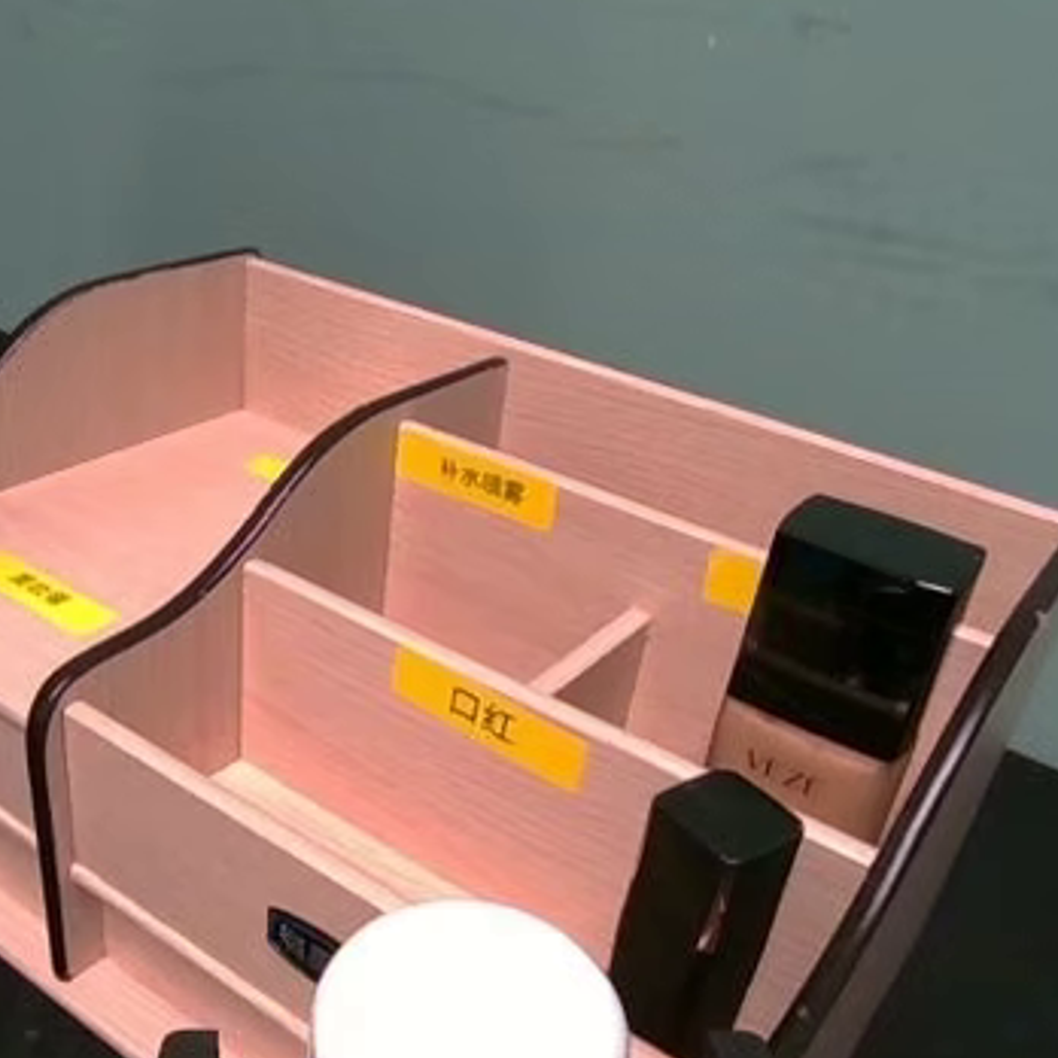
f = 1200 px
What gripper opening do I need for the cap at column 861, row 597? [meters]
Around 0.037 m across.
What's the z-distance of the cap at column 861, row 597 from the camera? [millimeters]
The cap at column 861, row 597 sits about 230 mm away.
